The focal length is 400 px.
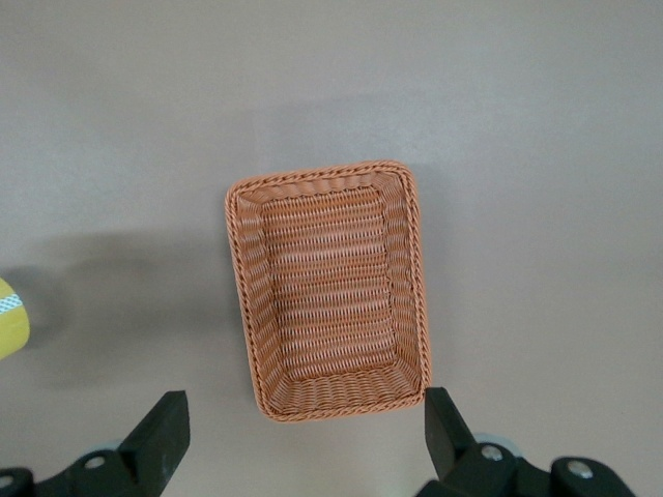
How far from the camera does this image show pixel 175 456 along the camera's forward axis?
13.7cm

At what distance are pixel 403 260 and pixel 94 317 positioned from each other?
1.503ft

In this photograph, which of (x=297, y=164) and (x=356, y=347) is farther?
(x=356, y=347)

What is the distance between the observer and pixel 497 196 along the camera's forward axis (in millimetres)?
566

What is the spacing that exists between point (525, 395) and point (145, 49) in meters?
0.74

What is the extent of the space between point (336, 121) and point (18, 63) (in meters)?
0.43

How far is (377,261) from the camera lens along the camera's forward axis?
0.57 metres

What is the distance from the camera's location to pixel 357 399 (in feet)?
1.86

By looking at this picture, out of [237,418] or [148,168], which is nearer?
[148,168]

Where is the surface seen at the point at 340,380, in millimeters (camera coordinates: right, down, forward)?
(9, 195, 599)

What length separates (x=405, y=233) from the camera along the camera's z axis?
521 mm

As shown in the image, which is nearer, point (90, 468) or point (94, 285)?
point (90, 468)

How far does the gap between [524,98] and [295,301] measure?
42.6 cm

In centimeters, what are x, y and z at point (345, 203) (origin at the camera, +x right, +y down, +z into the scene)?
(1.6, -6.5, 56.0)

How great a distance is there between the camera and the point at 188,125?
547 mm

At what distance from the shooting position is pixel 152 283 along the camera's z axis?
58.1 centimetres

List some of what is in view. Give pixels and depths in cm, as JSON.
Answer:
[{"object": "tape", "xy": [9, 316], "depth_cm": 43.7}, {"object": "basket", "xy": [332, 291], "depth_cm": 58.2}]

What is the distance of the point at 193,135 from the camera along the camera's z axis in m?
0.55
